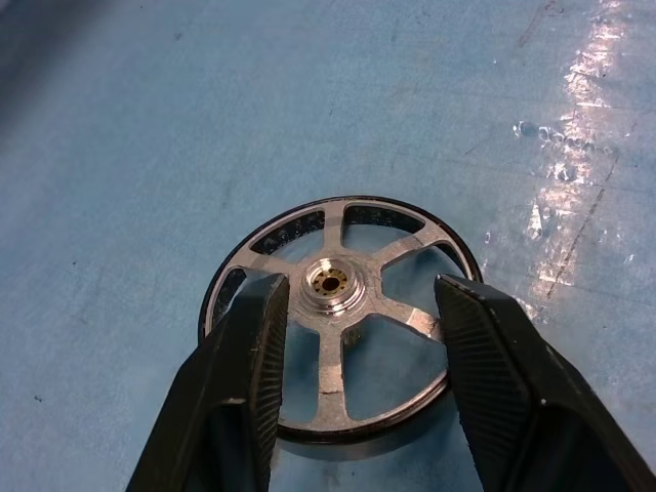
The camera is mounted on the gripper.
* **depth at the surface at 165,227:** 7.1 inches
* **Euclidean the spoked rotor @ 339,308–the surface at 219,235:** 2.9 inches
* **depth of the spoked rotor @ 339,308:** 4.7 inches
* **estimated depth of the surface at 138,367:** 6.1 inches
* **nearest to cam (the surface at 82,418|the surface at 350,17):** The surface at 82,418
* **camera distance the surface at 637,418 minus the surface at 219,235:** -2.4 inches
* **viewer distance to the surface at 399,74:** 7.1 inches
